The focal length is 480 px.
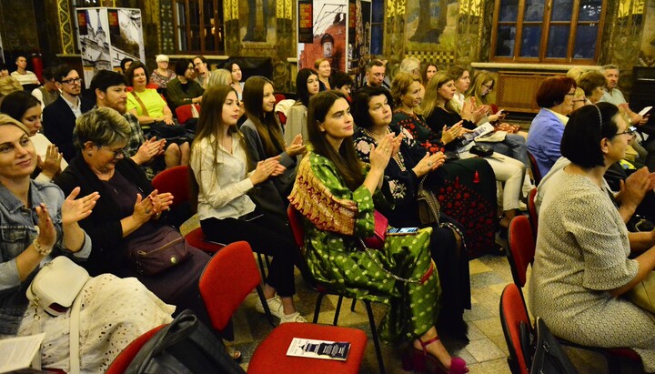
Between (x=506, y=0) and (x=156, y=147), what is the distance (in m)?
8.58

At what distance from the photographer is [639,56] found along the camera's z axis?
848cm

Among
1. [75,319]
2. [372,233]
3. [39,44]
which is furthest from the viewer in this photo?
[39,44]

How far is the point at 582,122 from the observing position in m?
2.17

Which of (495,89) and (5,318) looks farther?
(495,89)

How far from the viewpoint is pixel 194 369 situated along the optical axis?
1.50 metres

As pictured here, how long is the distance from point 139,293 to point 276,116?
232 cm

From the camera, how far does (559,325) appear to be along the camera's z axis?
2.09 metres

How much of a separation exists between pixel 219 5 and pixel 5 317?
37.2ft

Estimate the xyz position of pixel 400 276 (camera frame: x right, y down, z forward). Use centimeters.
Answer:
(38, 46, 251)

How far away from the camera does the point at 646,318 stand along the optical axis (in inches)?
79.2

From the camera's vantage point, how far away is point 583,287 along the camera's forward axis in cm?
204

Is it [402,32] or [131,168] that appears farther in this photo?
[402,32]

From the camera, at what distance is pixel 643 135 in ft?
21.3

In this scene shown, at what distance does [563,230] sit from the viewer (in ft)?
6.67

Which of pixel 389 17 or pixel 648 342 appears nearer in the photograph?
pixel 648 342

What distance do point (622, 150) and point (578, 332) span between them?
0.83 m

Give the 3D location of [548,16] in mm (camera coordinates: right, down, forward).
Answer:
(4238, -3268, 9266)

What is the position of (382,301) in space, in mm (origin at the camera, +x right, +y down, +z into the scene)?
(274, 571, 2402)

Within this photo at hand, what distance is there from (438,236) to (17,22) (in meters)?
13.5

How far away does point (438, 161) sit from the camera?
321 centimetres

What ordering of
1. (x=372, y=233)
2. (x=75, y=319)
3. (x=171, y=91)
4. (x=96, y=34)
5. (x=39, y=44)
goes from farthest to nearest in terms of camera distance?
(x=39, y=44), (x=96, y=34), (x=171, y=91), (x=372, y=233), (x=75, y=319)

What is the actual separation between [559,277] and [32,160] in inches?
92.3
